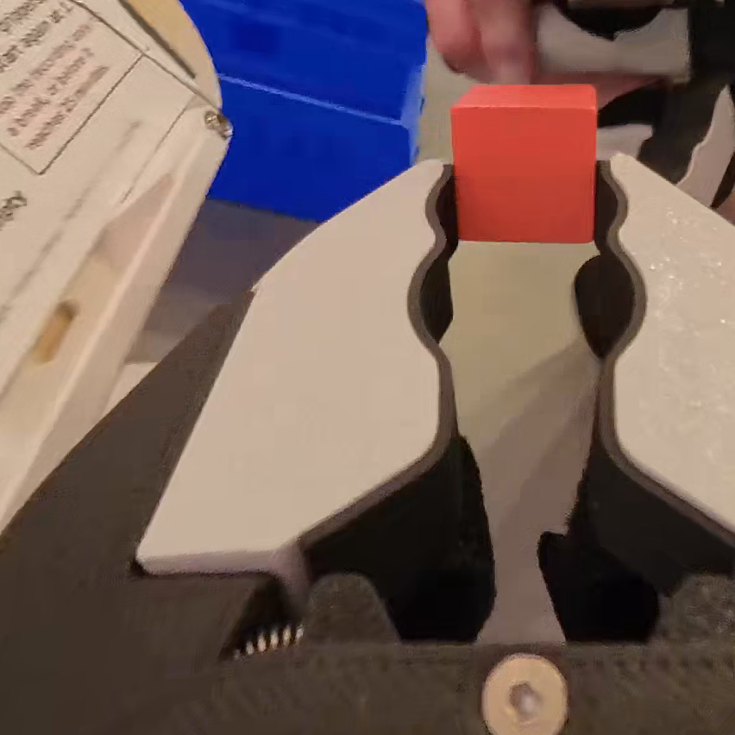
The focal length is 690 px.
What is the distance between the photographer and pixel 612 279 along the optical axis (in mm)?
96

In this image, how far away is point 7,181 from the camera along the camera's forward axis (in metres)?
0.202

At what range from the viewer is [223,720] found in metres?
0.057

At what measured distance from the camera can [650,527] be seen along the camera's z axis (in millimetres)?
69

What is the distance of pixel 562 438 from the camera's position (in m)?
0.423
